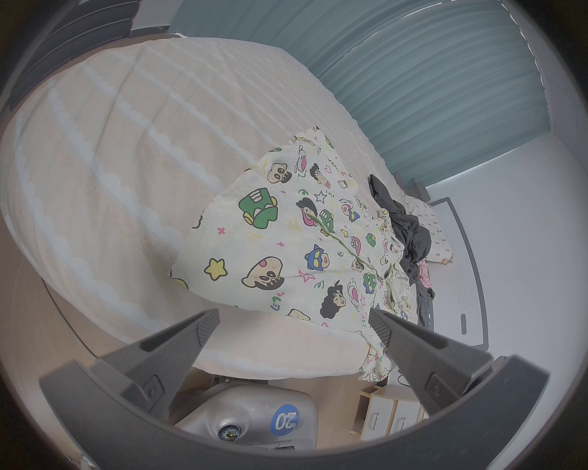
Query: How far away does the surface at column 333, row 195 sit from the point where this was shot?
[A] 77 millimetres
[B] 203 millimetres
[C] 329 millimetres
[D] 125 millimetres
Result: [C]
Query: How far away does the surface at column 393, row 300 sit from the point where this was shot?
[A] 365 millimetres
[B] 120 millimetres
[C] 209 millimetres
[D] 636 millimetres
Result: [A]
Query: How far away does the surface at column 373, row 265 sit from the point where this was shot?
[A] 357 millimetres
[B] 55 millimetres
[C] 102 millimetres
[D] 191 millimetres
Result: [A]
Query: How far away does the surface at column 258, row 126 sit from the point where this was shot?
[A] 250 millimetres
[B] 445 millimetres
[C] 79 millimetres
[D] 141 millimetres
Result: [A]
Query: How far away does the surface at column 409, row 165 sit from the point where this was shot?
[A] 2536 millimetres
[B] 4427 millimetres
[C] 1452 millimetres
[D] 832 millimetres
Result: [C]
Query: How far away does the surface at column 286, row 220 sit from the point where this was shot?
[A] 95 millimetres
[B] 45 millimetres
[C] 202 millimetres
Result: [C]
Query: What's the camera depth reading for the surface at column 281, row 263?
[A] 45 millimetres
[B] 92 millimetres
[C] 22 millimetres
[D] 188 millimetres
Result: [D]
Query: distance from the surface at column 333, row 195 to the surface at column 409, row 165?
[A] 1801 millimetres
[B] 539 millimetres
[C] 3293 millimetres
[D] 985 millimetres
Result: [A]
